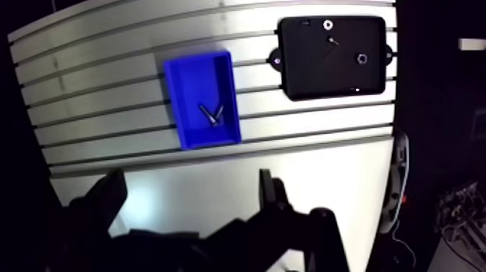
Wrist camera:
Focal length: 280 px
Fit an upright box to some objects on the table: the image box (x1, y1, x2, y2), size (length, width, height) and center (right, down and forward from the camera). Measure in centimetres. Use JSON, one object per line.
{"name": "black plastic tray", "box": [278, 17, 387, 100], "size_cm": [20.9, 14.7, 1.6], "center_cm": [16.9, -14.2, 46.6]}
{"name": "blue plastic bin", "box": [164, 51, 242, 150], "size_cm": [16.3, 10.1, 7.0], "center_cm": [-6.2, -5.9, 46.2]}

